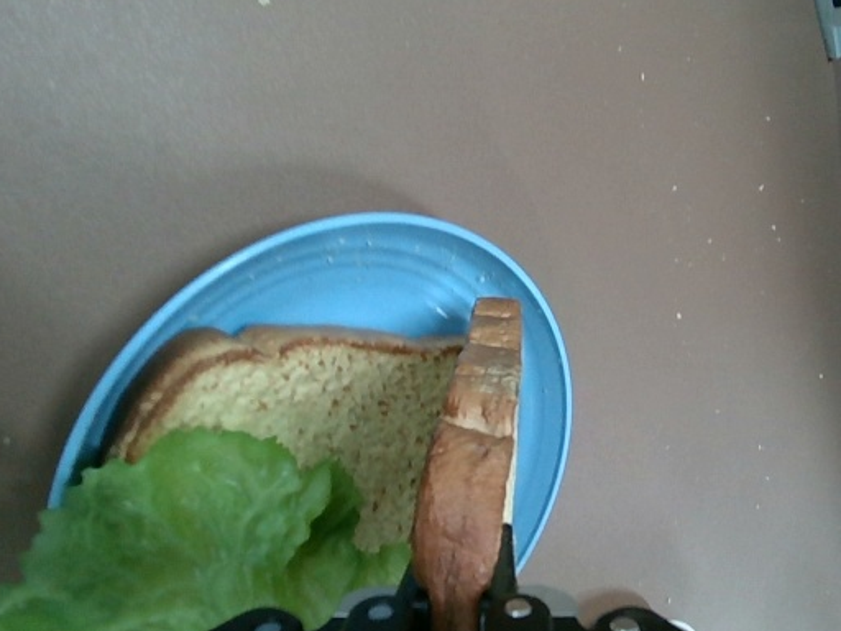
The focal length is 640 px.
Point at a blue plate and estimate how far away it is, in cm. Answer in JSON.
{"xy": [403, 273], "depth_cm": 23.4}
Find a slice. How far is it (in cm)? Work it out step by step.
Position in the image: (464, 503)
Endpoints: (420, 493), (509, 509)
Size in the image = sqrt((509 - 420)^2 + (509 - 493)^2) = 90 px
Real size ≈ 1.9 cm
Distance from the camera = focal length * real size / size in the image = 640 * 1.9 / 90 = 13.5 cm
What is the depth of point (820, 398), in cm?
53.9
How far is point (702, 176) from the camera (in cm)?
35.6
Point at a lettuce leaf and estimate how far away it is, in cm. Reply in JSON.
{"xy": [197, 534], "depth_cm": 16.2}
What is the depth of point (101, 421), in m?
0.170
